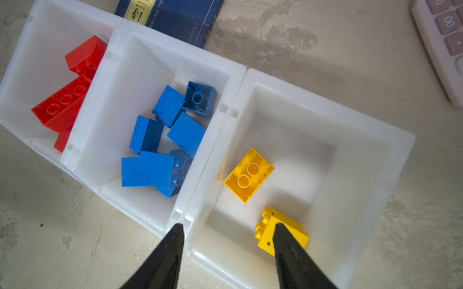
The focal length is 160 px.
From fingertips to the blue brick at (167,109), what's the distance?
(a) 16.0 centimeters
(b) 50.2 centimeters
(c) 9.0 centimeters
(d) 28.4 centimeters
a
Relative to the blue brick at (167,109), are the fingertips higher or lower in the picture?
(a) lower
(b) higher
a
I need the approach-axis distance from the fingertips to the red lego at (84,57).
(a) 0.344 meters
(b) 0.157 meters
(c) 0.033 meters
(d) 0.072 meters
b
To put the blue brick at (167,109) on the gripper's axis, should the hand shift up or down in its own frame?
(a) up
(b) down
a
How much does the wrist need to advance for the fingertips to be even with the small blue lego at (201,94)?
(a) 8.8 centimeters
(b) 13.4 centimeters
b
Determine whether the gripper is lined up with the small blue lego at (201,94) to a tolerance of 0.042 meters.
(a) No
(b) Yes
a
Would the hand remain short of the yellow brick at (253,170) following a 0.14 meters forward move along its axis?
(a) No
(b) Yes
a
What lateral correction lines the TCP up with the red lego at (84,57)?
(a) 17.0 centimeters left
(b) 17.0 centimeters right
a
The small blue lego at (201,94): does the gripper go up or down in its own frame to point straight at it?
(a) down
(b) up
b
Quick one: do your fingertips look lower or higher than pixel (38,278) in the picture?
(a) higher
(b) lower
a
